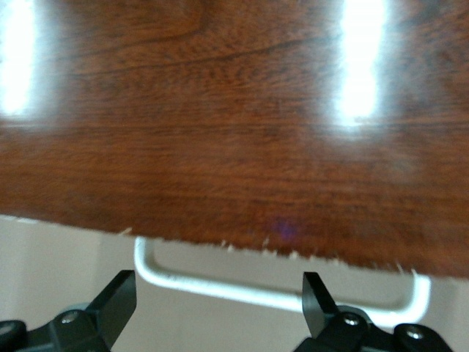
In the wrist camera, up or down from the end effector centerline, how far is the white bar handle near x=278, y=294? A rough figure will do. Tell me briefly.
Just 4mm down.

What is the lateral distance, with direction, from the gripper tips to the white bar handle near x=278, y=294? A rough figure will do. Reply in plain English.
Roughly 35mm to the right for the white bar handle near x=278, y=294.

What is the depth value of the white bar handle near x=278, y=294? A rough figure will do. Answer in a sentence.
That's 164mm.

